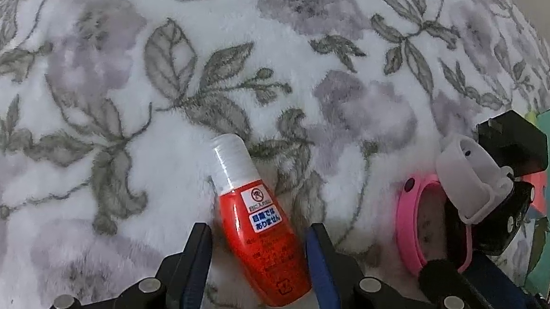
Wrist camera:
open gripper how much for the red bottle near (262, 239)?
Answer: Something like 2.6 cm.
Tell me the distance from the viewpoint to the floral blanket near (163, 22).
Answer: Depth: 14.4 cm.
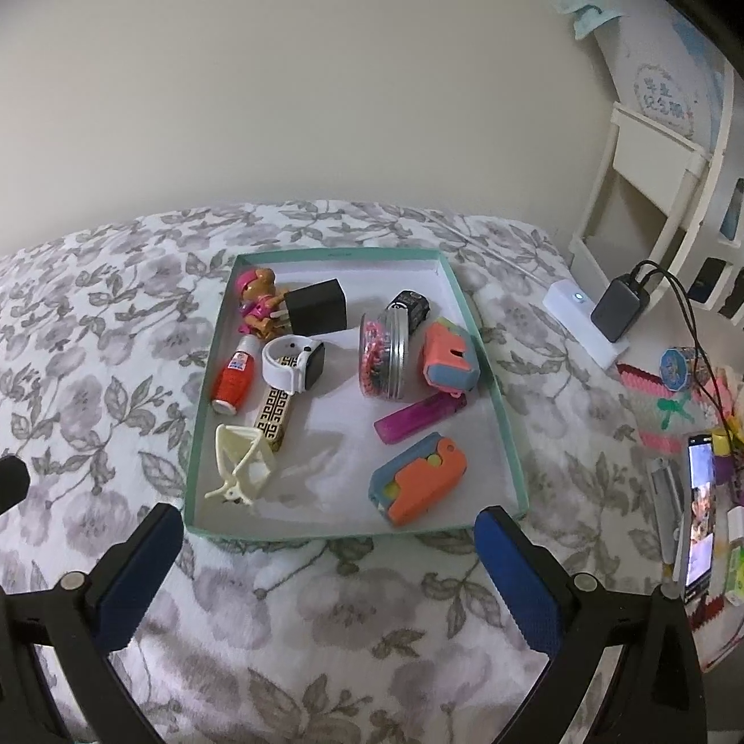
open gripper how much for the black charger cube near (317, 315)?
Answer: Something like 5.1 cm.
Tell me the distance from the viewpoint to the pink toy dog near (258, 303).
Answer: Depth: 32.1 cm.
